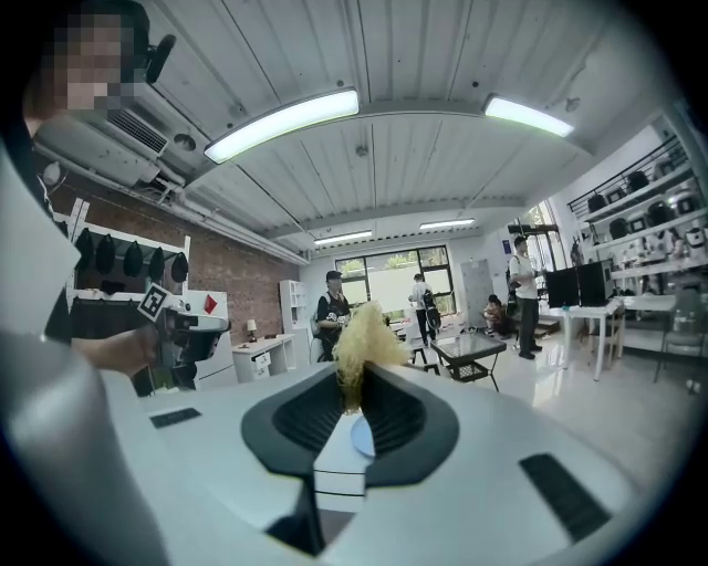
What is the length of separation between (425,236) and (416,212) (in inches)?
76.52

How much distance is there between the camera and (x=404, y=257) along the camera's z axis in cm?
481.8

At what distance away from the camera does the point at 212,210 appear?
1.647 meters

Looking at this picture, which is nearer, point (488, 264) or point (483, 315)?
point (483, 315)

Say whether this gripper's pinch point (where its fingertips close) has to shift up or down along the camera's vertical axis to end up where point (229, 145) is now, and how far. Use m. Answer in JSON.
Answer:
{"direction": "up", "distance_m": 1.066}

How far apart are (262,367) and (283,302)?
1878 millimetres

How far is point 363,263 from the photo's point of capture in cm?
487.9

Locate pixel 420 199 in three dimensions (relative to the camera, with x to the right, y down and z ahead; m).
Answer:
(1.246, -1.475, 2.745)

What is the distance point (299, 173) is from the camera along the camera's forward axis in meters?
1.840

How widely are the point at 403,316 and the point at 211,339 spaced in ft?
15.911

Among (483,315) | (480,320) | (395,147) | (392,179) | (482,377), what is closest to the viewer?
(482,377)

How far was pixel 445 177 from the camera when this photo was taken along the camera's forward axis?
2.116m

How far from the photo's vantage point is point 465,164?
178.7cm

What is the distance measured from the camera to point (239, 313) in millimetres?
2490

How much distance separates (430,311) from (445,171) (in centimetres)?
256.1

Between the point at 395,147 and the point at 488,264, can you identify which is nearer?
the point at 395,147

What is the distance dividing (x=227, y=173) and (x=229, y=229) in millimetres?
857

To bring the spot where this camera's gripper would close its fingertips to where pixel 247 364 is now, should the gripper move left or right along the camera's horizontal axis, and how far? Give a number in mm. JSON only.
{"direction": "left", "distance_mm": 1435}

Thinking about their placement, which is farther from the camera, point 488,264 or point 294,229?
point 488,264

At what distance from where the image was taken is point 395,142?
1.501 metres

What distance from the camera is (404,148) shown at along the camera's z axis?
1599mm

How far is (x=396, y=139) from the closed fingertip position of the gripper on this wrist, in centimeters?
214.6

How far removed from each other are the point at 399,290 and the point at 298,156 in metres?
4.115

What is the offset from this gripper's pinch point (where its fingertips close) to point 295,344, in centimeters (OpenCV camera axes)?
(-127.0, 139.6, 340.3)

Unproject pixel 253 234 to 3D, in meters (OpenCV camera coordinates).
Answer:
(-1.679, -0.771, 2.543)

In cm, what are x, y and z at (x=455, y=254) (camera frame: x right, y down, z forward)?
(289.5, -71.7, 424.5)

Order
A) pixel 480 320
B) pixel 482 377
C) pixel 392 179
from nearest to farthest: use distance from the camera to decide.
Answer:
1. pixel 482 377
2. pixel 392 179
3. pixel 480 320
